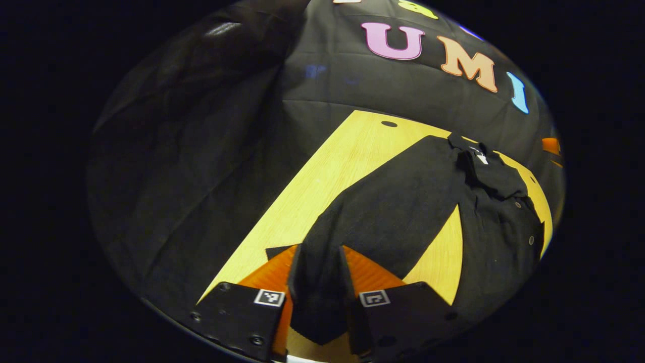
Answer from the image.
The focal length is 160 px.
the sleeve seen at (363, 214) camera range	0.165 m
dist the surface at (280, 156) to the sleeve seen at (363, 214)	0.704 m
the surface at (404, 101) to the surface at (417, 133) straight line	0.339 m
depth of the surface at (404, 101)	0.586 m
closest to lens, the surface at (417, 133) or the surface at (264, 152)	the surface at (417, 133)
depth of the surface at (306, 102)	0.731 m
